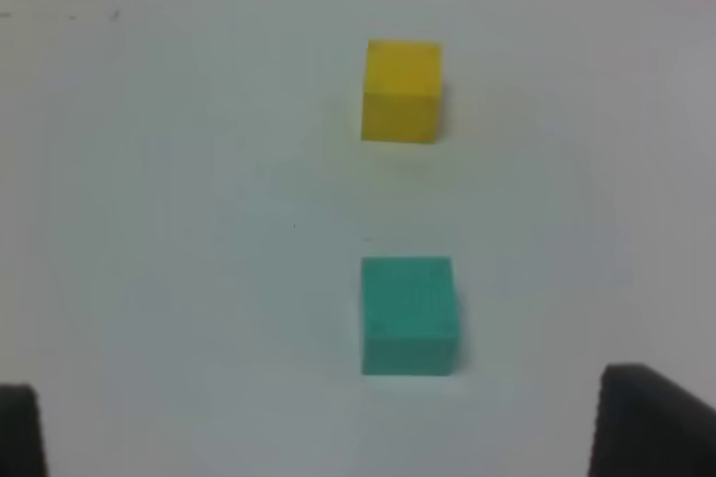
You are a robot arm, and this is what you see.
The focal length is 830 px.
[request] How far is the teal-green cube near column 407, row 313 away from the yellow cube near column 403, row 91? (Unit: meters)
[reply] Around 0.133 m.
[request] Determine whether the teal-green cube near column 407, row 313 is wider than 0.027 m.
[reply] Yes.
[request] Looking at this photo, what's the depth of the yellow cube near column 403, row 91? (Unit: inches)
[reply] The camera is 17.2 in from the yellow cube near column 403, row 91.
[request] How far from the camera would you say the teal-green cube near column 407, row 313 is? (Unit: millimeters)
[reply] Close to 360 mm.
